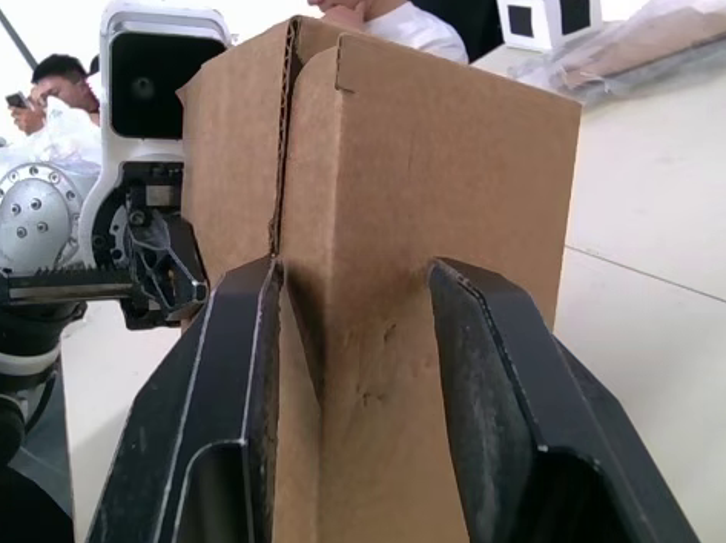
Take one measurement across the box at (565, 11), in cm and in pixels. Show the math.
Physical size ≈ 11.9 cm
Opposite edges: (503, 19), (600, 7)
Apparent size = √((600 - 503)² + (19 - 7)²) = 98 px
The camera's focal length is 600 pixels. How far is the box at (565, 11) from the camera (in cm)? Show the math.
Distance = focal length · physical size / apparent size = 600 · 11.9 / 98 = 72.9 cm
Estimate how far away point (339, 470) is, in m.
0.100
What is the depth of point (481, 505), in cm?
7.0
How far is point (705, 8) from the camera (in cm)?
56.5
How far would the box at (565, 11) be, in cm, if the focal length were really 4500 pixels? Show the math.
Distance = focal length · physical size / apparent size = 4500 · 11.9 / 98 = 546.4 cm
